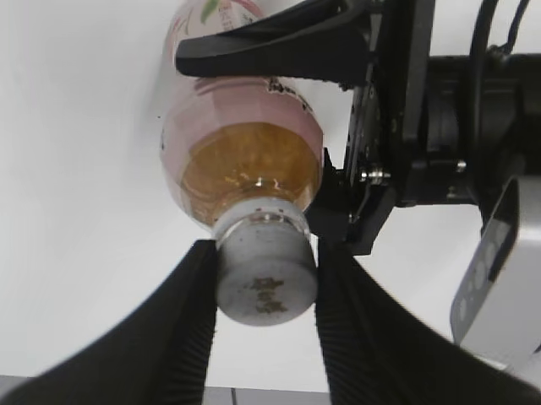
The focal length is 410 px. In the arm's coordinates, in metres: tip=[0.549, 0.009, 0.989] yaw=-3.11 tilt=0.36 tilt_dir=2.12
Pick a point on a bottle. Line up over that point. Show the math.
Bottle: at (246, 160)
Spot straight below the gripper: (268, 273)
Error right in the picture ≈ -0.001 m
Error up in the picture ≈ 0.017 m
Picture right, in the arm's axes = (cos(yaw), sin(yaw)) = (cos(-3.11), sin(-3.11)) = (-1.000, -0.032)
Picture up, in the arm's axes = (-sin(yaw), cos(yaw)) = (0.032, -1.000)
Move = error right · picture right + error up · picture up = -0.001 · (-1.000, -0.032) + 0.017 · (0.032, -1.000) = (0.002, -0.017) m
New position = tip + move = (0.549, 0.009) + (0.002, -0.017) = (0.551, -0.008) m
Length of the move = √(0.002² + (-0.017)²) = 0.017 m
Lined up before moving (within 0.02 m)? 0.017 < 0.02, so yes
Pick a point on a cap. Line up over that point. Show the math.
Cap: at (266, 287)
Spot straight below the gripper: (268, 273)
Error right in the picture ≈ -0.003 m
Error up in the picture ≈ 0.009 m, ignoring height (the point only appears below the landing spot because of the viewpoint)
Picture right, in the arm's axes = (cos(yaw), sin(yaw)) = (cos(-3.11), sin(-3.11)) = (-1.000, -0.032)
Picture up, in the arm's axes = (-sin(yaw), cos(yaw)) = (0.032, -1.000)
Move = error right · picture right + error up · picture up = -0.003 · (-1.000, -0.032) + 0.009 · (0.032, -1.000) = (0.003, -0.009) m
New position = tip + move = (0.549, 0.009) + (0.003, -0.009) = (0.552, 0.000) m
Length of the move = √(0.003² + (-0.009)²) = 0.009 m
Lined up before moving (within 0.02 m)? 0.009 < 0.02, so yes
